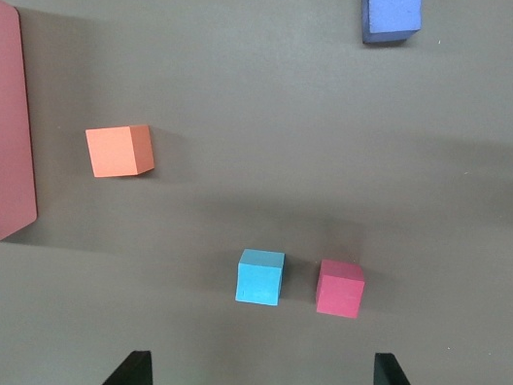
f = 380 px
[INFO] L/R of the blue block located at (260, 267) w.r.t. gripper: left
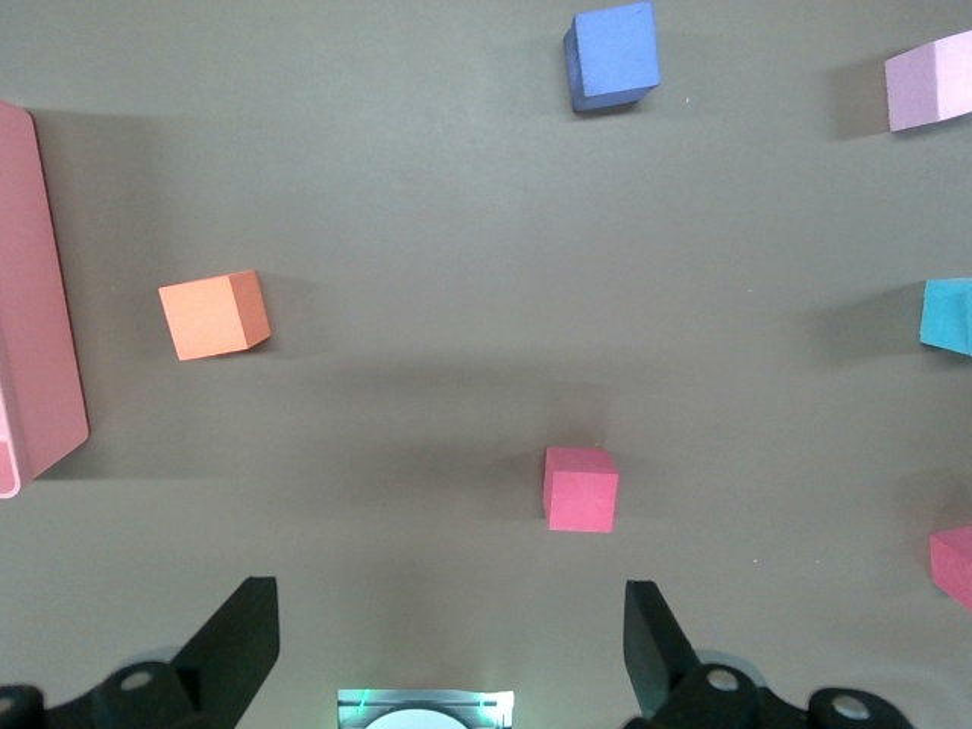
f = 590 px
[INFO] L/R of the blue block located at (609, 44) w.r.t. gripper: right
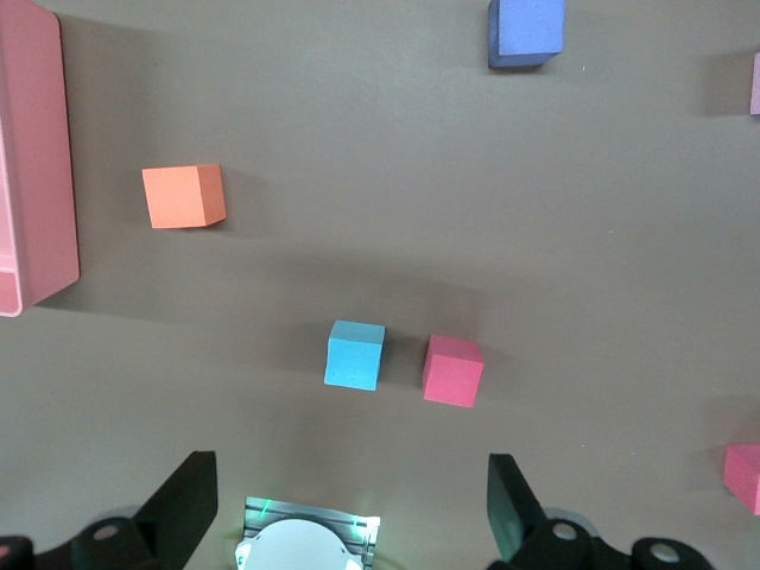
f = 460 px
[INFO] L/R of the blue block located at (526, 35) w.r.t. gripper: right
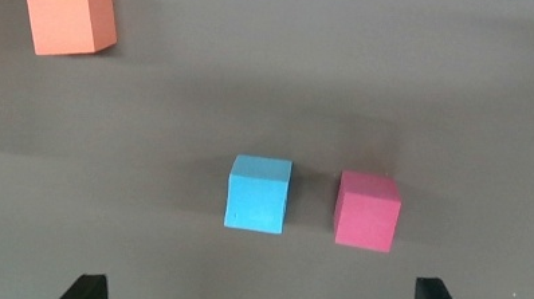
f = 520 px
[INFO] L/R of the blue block located at (258, 191) w.r.t. gripper: left
